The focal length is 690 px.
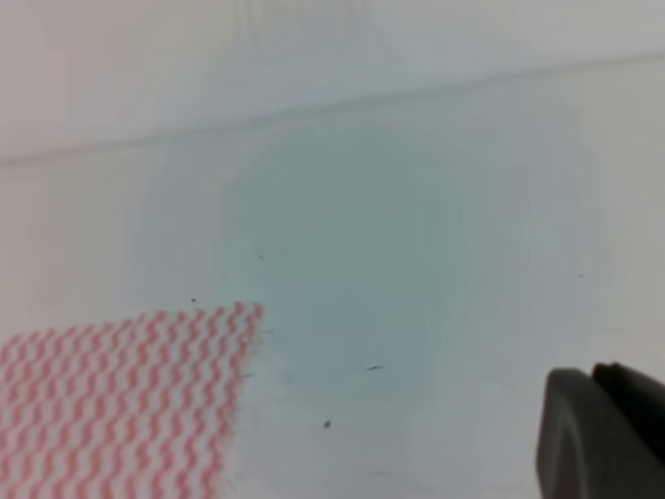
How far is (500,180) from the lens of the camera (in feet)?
1.48

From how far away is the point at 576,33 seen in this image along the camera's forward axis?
0.51 meters

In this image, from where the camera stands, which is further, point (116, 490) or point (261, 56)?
point (261, 56)

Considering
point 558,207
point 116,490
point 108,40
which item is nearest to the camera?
point 116,490

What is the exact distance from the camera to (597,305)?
0.35 m

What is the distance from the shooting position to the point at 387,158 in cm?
50.4

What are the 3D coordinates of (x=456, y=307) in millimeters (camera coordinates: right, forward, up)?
(66, 368, -31)

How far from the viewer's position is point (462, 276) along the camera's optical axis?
386 millimetres

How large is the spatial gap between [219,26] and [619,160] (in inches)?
11.64

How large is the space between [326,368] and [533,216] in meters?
0.16

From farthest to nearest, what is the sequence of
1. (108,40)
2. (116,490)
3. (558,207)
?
(108,40), (558,207), (116,490)

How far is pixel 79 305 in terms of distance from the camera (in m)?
0.46

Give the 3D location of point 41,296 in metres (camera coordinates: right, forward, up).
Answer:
(-0.199, 0.475, -0.032)

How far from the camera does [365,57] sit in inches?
20.89

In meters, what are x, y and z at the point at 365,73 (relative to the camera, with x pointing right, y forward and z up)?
(0.025, 0.539, 0.135)

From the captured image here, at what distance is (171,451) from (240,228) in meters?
0.18

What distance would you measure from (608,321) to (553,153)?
6.31 inches

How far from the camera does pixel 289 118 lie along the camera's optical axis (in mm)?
564

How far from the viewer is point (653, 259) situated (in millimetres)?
364

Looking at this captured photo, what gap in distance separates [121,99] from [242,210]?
15.4 cm

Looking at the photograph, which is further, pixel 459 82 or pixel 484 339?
pixel 459 82

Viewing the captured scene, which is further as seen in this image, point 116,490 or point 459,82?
point 459,82

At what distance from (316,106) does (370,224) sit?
15.3 centimetres
